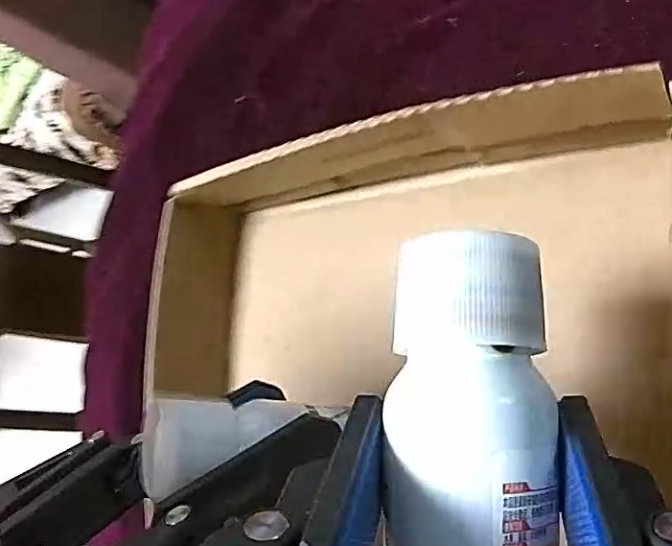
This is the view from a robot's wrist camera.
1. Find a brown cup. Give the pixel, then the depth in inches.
I can't find the brown cup in this picture.
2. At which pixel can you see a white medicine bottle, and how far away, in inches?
<468, 454>, 3.8 inches
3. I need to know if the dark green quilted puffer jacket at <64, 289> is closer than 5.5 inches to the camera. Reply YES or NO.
This photo doesn't show any dark green quilted puffer jacket.
